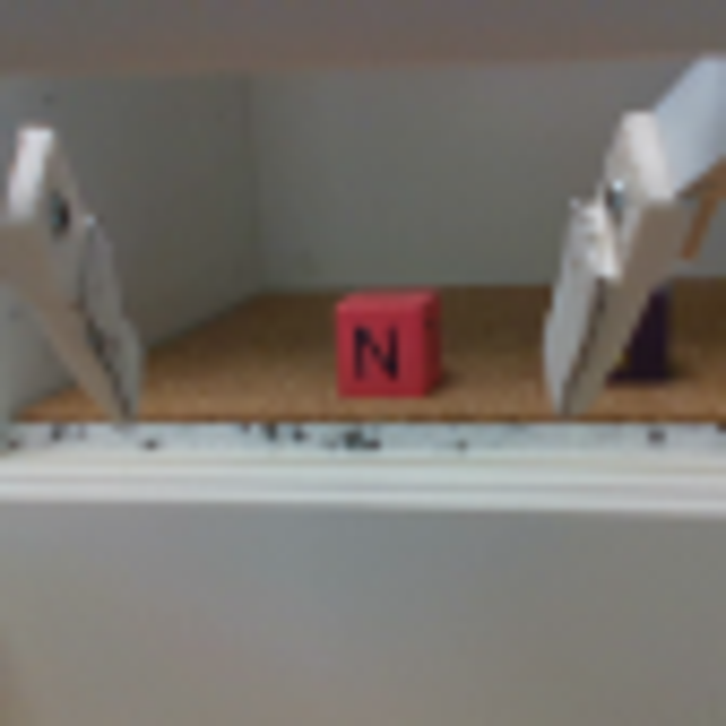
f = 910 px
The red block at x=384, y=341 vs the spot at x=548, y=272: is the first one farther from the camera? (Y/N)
N
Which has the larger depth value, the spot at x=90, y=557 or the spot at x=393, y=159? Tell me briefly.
That's the spot at x=393, y=159.
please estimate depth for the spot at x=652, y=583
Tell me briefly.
The depth is 26.9 cm.
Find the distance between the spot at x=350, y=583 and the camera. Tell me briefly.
About 28.9 cm.
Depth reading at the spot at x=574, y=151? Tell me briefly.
Somewhere near 57.8 cm.
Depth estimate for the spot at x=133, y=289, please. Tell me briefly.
It's 45.1 cm away.
